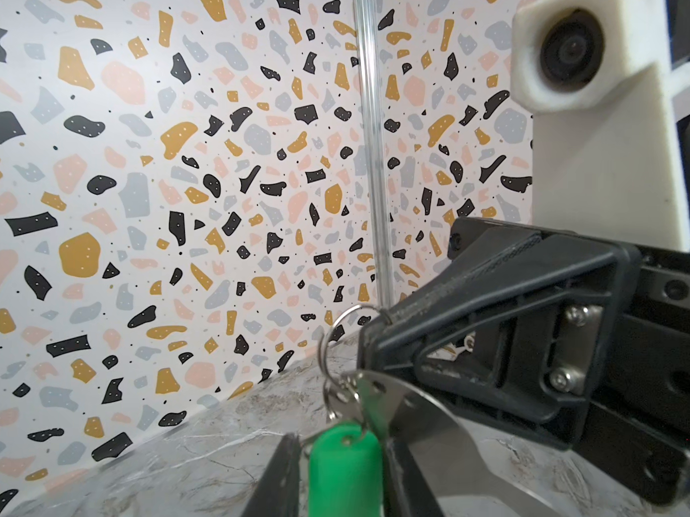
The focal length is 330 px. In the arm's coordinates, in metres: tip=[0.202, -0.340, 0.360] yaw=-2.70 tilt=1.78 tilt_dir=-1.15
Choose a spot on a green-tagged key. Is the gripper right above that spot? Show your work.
Green-tagged key: pixel (343, 487)
Spot straight below the gripper: (336, 457)
Error right in the image ~ 0.001 m
Error up in the image ~ -0.007 m
Image right, in the arm's axes = (cos(yaw), sin(yaw)) = (cos(-2.70), sin(-2.70)) = (-0.904, -0.427)
Image up, in the arm's axes = (-sin(yaw), cos(yaw)) = (0.427, -0.904)
Move = error right * image right + error up * image up = 0.001 * (-0.904, -0.427) + (-0.007) * (0.427, -0.904) = (-0.004, 0.006) m
Goal = tip + move = (0.202, -0.340) + (-0.004, 0.006) = (0.198, -0.334) m
Distance to move = sqrt((-0.004)**2 + 0.006**2) = 0.007 m
Lined up (within 0.02 m)? 0.007 < 0.02, so yes
